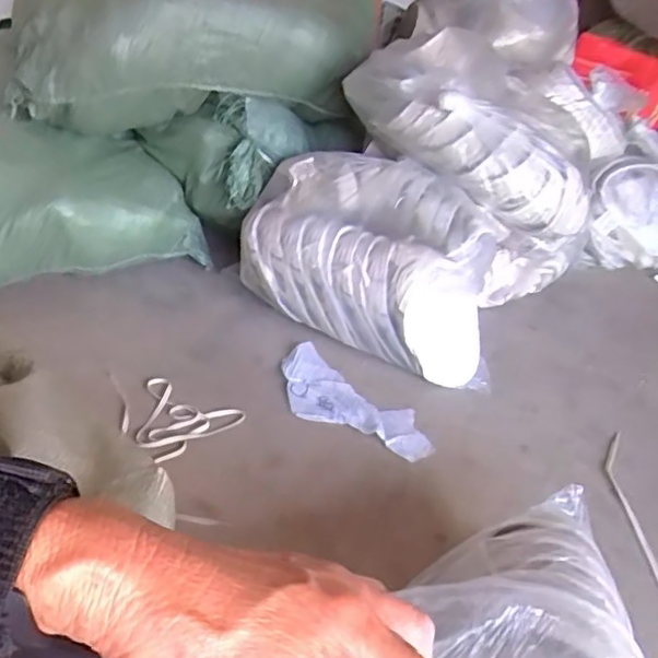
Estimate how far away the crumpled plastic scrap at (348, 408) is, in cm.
99.7
